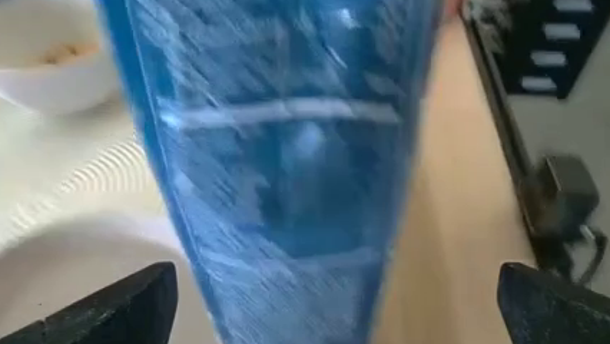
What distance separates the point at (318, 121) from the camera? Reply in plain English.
Roughly 112 mm from the viewpoint.

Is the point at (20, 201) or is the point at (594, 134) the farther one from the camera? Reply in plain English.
The point at (594, 134).

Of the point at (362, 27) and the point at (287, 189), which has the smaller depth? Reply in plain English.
The point at (362, 27) is nearer.

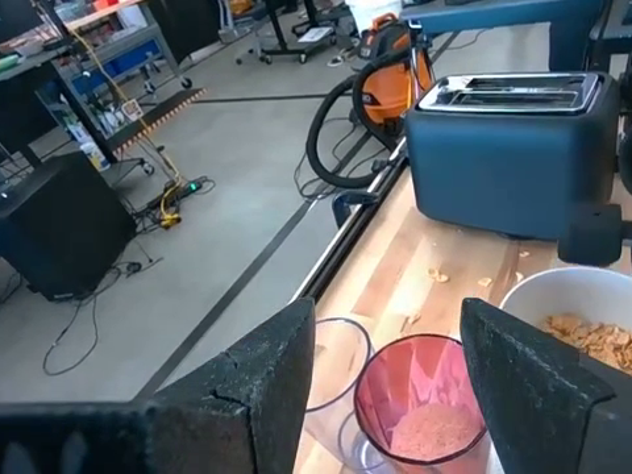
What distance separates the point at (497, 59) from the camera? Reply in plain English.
Roughly 3126 mm from the viewpoint.

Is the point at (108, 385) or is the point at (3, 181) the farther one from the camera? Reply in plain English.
The point at (3, 181).

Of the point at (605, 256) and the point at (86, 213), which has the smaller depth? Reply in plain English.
The point at (605, 256) is nearer.

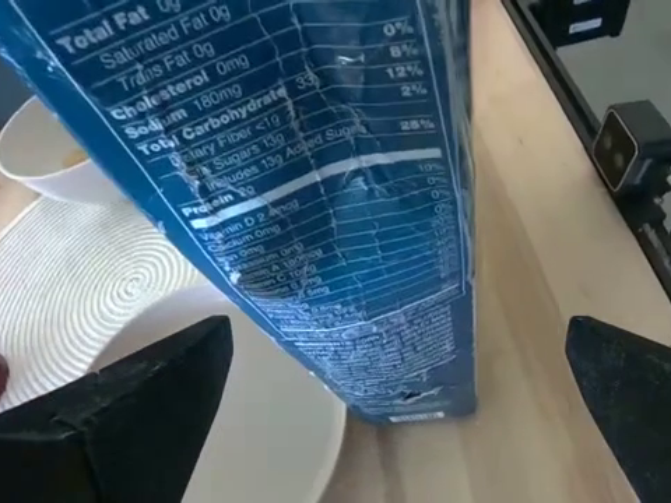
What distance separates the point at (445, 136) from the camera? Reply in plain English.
Roughly 93 mm from the viewpoint.

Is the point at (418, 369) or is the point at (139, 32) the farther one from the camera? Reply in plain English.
The point at (418, 369).

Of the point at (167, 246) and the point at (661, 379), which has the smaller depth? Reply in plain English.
The point at (661, 379) is nearer.

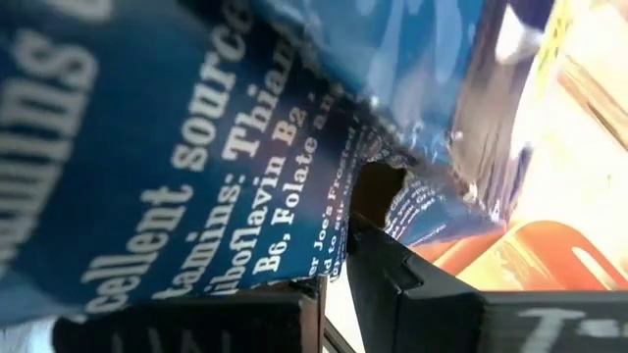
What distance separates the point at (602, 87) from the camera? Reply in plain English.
Roughly 279 mm from the viewpoint.

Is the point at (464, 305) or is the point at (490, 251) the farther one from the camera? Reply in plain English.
The point at (490, 251).

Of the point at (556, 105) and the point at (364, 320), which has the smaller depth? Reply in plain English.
The point at (364, 320) is nearer.

